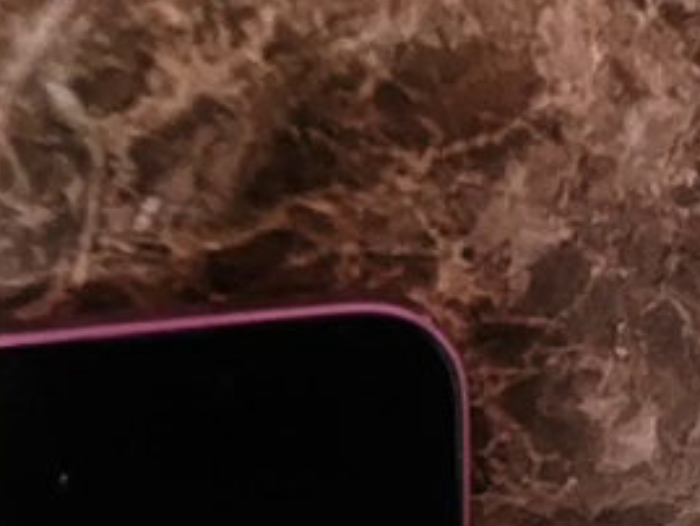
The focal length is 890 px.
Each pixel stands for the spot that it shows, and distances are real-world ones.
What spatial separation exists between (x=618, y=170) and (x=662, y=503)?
49mm

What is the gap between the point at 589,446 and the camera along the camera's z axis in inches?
4.69

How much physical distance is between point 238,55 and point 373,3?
1.7 cm

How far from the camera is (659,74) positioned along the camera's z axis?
4.31 inches

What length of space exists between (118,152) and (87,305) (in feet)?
0.07

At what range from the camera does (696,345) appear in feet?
0.39

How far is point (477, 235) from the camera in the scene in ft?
0.36

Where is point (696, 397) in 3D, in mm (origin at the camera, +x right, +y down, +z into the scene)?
(49, 18, 120)

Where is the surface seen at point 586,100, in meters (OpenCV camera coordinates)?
(0.030, -0.020, 0.109)

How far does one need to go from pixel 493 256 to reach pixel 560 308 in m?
0.01

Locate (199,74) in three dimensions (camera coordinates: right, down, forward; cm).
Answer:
(-1.8, -2.2, 10.3)

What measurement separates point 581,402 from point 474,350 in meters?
0.02

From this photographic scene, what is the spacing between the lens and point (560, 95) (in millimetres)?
109

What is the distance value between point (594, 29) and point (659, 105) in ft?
0.04

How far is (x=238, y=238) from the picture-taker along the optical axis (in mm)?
108

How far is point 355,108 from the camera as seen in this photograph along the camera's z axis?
0.349 feet

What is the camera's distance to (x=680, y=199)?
113 mm

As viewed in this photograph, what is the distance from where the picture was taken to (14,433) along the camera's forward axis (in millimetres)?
100
